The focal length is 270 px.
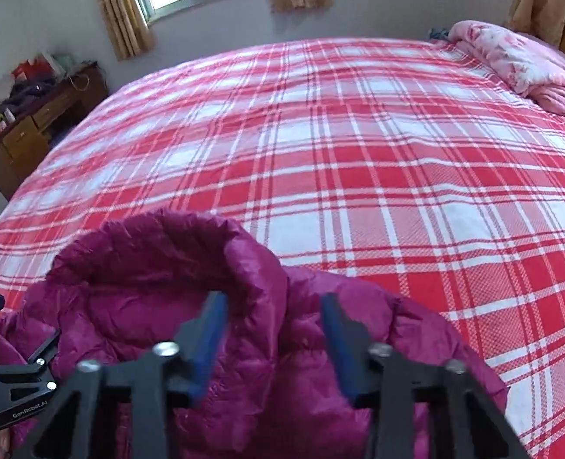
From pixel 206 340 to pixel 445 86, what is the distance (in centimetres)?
53.9

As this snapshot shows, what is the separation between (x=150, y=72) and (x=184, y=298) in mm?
1947

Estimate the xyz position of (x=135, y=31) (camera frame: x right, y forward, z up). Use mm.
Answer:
(-942, 1187, 1311)

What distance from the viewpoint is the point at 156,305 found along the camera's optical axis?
0.526 ft

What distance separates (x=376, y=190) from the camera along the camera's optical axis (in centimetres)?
22.7

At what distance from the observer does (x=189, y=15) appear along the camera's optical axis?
46.86 inches

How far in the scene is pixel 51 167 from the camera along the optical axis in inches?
18.42

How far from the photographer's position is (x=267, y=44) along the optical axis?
1327mm

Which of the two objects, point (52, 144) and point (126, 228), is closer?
point (126, 228)

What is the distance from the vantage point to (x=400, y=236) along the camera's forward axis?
191 mm

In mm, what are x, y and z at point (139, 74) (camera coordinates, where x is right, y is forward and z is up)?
(-1013, 1475, 1118)

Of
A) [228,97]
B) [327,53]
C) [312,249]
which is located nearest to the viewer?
[312,249]

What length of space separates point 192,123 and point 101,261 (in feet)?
1.006

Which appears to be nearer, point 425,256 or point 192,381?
point 192,381

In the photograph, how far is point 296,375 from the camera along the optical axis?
0.377ft

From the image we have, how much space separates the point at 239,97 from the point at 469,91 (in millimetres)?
438

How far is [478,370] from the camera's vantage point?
0.321 feet
